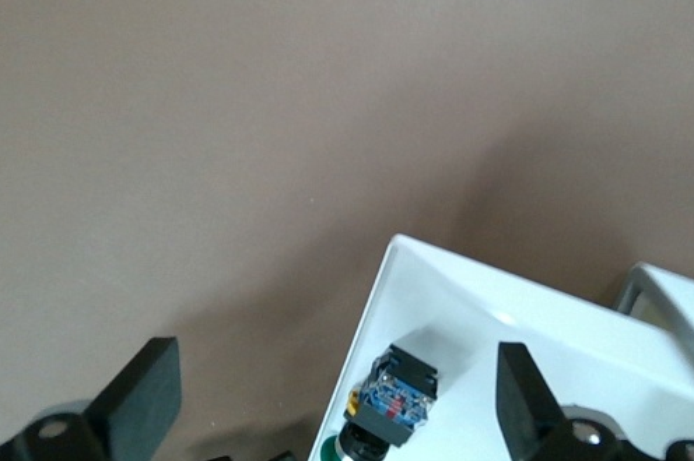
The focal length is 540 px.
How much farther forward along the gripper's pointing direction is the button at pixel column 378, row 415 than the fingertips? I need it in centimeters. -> Approx. 12.3 cm.
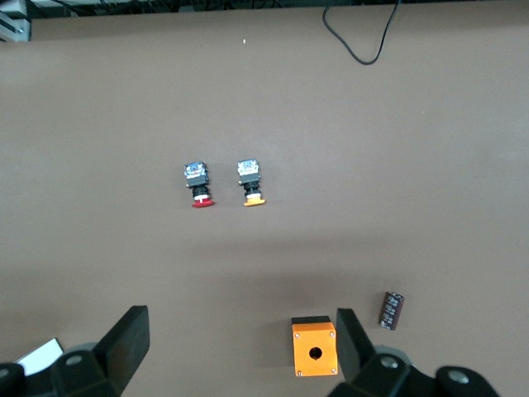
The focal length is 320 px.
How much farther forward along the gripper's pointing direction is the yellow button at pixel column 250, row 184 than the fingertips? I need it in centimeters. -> Approx. 40.9 cm.
